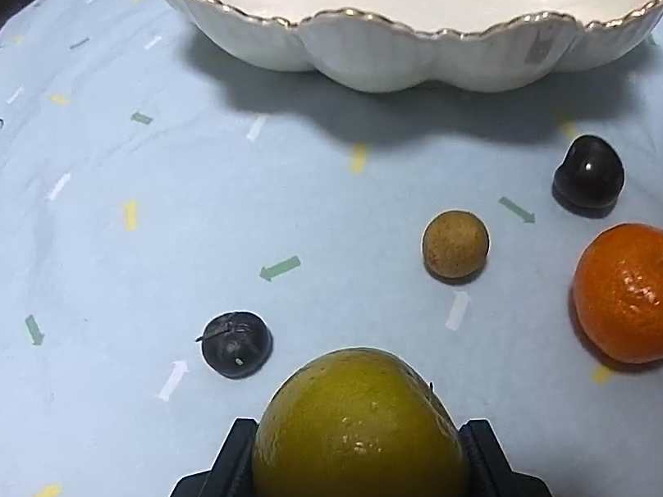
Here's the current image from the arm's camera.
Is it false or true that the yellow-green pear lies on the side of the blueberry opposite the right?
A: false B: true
A
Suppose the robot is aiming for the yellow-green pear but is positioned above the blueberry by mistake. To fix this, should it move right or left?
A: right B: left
A
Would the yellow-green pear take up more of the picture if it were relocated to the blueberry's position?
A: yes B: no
B
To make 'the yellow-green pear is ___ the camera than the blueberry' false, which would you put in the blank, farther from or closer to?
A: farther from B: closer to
A
